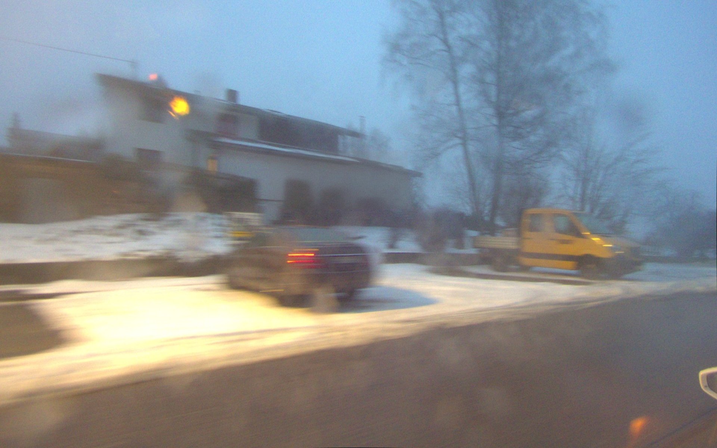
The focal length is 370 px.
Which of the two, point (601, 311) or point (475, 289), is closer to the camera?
point (601, 311)

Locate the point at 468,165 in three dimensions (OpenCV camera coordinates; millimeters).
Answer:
(6807, -3721, 23440)

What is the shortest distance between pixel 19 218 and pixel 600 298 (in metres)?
15.9

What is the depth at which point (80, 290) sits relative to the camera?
806cm

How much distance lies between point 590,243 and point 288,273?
996 cm

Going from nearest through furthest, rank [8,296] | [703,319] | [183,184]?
[703,319] → [8,296] → [183,184]

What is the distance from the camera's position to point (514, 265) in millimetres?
15101

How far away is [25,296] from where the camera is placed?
7.61 meters

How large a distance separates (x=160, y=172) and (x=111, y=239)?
3616mm

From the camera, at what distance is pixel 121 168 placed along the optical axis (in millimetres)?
12808

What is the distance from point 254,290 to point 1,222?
8.55m

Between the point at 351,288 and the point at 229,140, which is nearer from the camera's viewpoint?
the point at 351,288

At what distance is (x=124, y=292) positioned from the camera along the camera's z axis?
8104 millimetres

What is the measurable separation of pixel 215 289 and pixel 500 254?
10420 millimetres

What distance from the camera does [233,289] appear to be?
8539 millimetres

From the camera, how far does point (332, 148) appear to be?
3023 centimetres

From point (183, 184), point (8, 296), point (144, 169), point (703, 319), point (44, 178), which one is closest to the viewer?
point (703, 319)

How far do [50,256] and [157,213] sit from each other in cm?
397

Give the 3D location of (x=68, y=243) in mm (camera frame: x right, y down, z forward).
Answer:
(-8329, 472, 10447)

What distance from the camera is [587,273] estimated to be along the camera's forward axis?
1131 cm

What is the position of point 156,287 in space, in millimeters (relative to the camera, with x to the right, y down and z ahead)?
(-4847, 1386, 8714)

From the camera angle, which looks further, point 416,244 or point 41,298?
point 416,244

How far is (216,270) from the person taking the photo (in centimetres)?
1099
